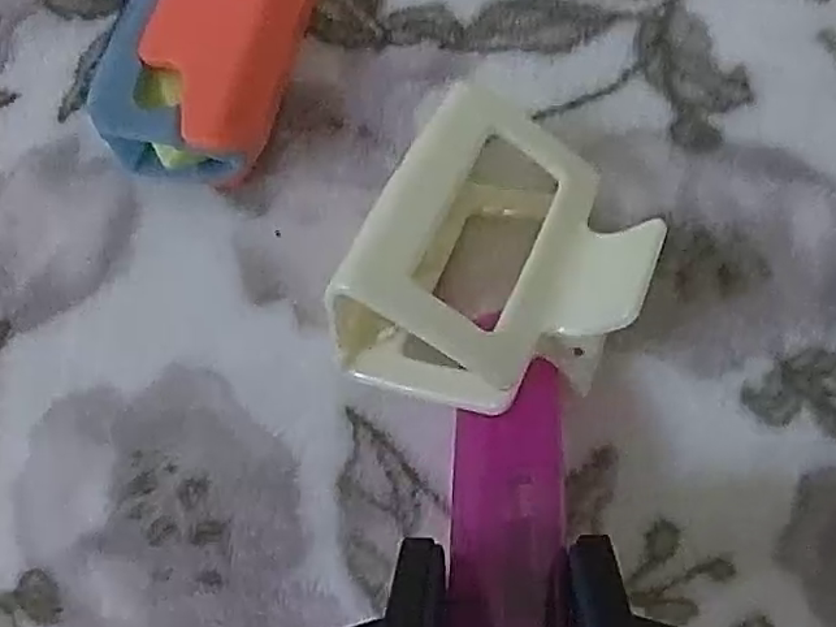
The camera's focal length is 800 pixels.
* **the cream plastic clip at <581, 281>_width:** 47 mm
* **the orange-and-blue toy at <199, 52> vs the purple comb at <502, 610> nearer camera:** the purple comb
